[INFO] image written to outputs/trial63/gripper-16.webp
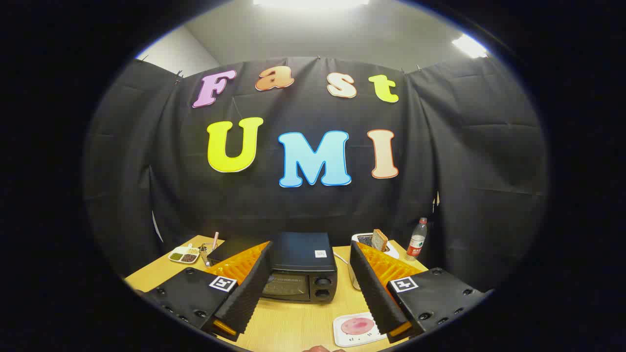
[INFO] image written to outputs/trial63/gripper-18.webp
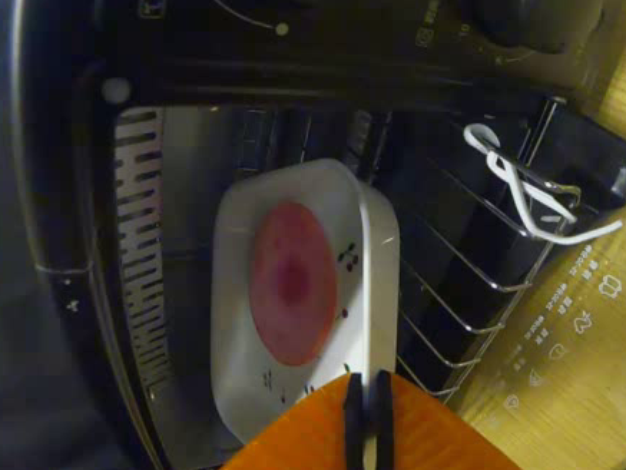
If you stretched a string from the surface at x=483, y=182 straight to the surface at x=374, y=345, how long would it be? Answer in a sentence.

My estimate is 8.2 cm.

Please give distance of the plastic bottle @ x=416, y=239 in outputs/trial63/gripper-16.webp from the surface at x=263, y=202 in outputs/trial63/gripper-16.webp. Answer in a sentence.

I get 70.1 cm.

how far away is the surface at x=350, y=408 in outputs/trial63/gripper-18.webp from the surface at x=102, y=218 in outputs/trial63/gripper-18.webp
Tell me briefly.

Around 8.8 cm.

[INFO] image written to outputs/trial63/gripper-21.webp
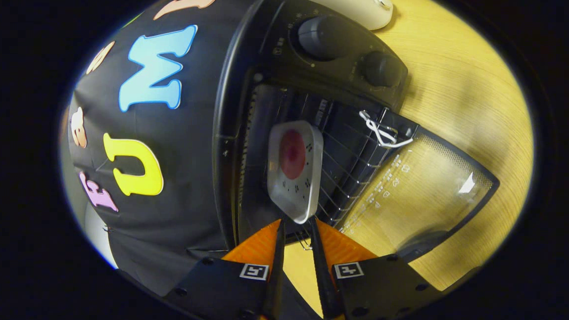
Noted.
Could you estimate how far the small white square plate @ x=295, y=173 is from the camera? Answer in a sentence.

The depth is 23.2 cm.

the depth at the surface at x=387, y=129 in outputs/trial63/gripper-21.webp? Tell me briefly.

12.4 cm.

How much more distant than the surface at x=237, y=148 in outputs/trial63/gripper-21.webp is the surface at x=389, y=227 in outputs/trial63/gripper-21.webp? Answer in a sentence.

The surface at x=389, y=227 in outputs/trial63/gripper-21.webp is farther by 5.8 cm.

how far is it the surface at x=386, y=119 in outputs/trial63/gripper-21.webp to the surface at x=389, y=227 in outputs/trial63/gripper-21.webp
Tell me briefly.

Estimated: 16.0 cm.

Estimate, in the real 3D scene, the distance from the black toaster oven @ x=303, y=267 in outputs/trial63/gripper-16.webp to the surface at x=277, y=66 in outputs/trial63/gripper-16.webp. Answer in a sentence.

It's about 119.2 cm.

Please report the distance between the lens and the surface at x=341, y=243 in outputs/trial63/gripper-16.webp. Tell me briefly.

Somewhere near 74.8 cm.

